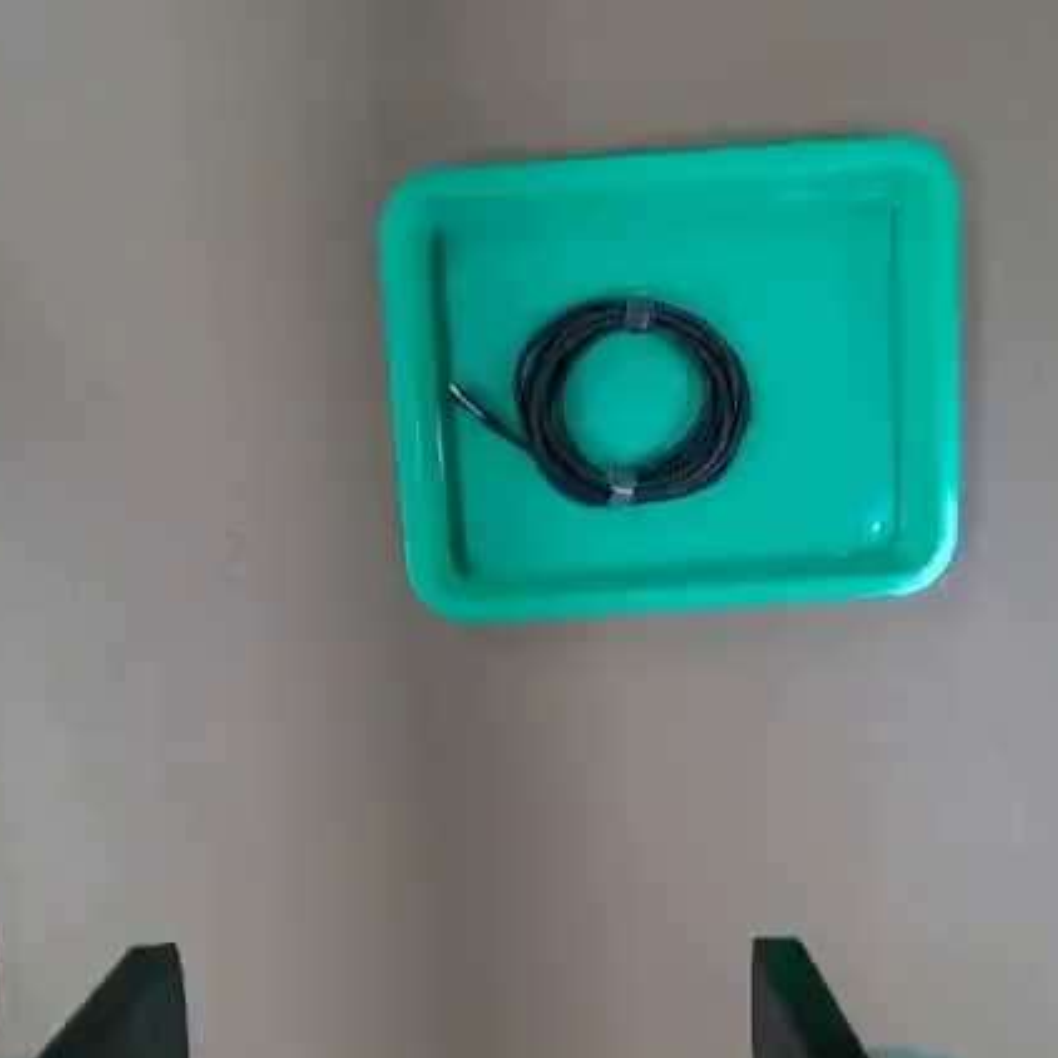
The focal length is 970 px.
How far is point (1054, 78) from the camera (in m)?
0.565
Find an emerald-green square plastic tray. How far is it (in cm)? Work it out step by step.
Pixel: (813, 249)
Opposite edges: (391, 402), (959, 360)
Apparent size = sqrt((959 - 391)**2 + (402 - 360)**2) = 570 px
Actual size ~ 33.9 cm
Distance from the camera = focal length * actual size / apparent size = 970 * 33.9 / 570 = 57.7 cm
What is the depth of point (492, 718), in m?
0.635
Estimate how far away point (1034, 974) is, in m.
0.652
